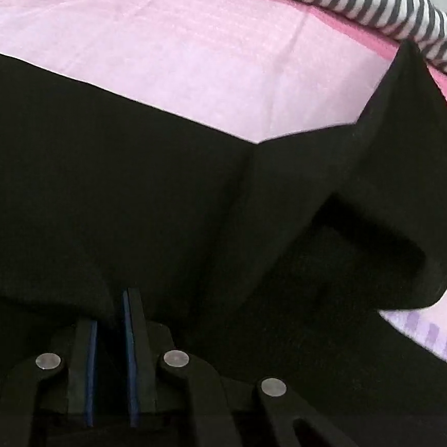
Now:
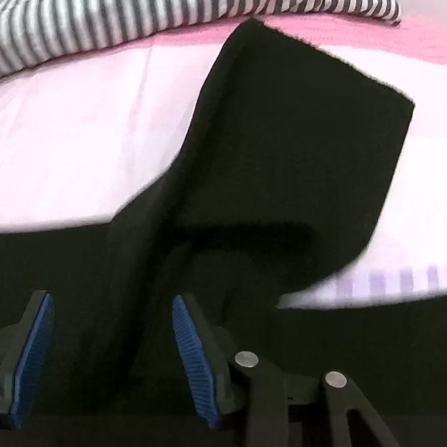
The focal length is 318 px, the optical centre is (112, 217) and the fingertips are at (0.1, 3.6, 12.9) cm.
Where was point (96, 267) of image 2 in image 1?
[223, 179]
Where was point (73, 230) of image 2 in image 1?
[212, 132]
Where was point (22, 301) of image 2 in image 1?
[129, 174]
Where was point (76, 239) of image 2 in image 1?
[211, 143]
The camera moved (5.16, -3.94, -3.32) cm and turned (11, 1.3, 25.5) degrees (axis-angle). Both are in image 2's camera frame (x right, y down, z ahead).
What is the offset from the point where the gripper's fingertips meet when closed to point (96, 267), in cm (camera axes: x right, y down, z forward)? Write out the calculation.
Match in image 1: (223, 179)
Lens distortion: small
Without the rotation = (223, 179) rotated by (-11, -1.3, -25.5) degrees = (200, 197)
Parallax in x = 200 - 96 = 104 px
Pixels from centre = 200 - 112 = 88 px
Depth = (focal length * move right - pixels from centre * move ahead) / parallax = (318 * 5.16 - 88 * (-3.32)) / 104 = (1640.88 - (-292.16)) / 104 = 1933.04 / 104 = 18.6 cm
Right of the camera = (x - centre x) * depth / focal length = (96 - 112) * 18.6 / 318 = -0.9 cm
Down from the camera = (y - centre y) * depth / focal length = (267 - 217) * 18.6 / 318 = 2.9 cm
From the fingertips = (right, down, depth) - fingertips = (-0.9, 2.9, 18.6) - (0.1, 3.6, 12.9) = (-1.0, -0.7, 5.7) cm
Between the fingers? no
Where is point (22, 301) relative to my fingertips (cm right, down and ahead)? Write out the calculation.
Match in image 1: (129, 174)
Lens distortion: small
Without the rotation = (129, 174) rotated by (-11, -1.3, -25.5) degrees = (115, 232)
Parallax in x = 115 - 22 = 93 px
Pixels from centre = 115 - 112 = 3 px
Depth = (focal length * move right - pixels from centre * move ahead) / parallax = (318 * 5.16 - 3 * (-3.32)) / 93 = (1640.88 - (-9.96)) / 93 = 1650.84 / 93 = 17.8 cm
Right of the camera ≈ -5.3 cm
Down from the camera ≈ 5.0 cm
From the fingertips = (right, down, depth) - fingertips = (-5.3, 5.0, 17.8) - (0.1, 3.6, 12.9) = (-5.4, 1.4, 4.9) cm
Between the fingers? no
